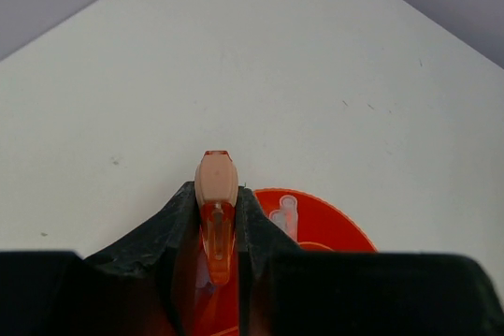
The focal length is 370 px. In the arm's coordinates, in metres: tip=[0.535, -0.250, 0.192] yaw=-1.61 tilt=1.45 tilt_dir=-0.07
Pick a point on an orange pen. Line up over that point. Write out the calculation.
Orange pen: at (217, 182)
Where the gripper would land: (217, 196)
Gap right in the image: about -0.005 m
Gap up in the image: about -0.005 m (measured in the arm's xy plane; from this camera angle, the point appears above the landing spot)
Image right, in the arm's axes = (cos(yaw), sin(yaw)) = (cos(-1.61), sin(-1.61)) = (-0.039, -0.999)
Image up, in the arm's axes = (-sin(yaw), cos(yaw)) = (0.999, -0.039)
Move = gap right * image right + gap up * image up = -0.005 * (-0.039, -0.999) + (-0.005) * (0.999, -0.039) = (-0.005, 0.005) m
Target = tip + move = (0.535, -0.250) + (-0.005, 0.005) = (0.530, -0.245) m
Distance to move = sqrt((-0.005)^2 + 0.005^2) = 0.007 m
Lined up to begin with (within 0.02 m)? 0.007 < 0.02, so yes
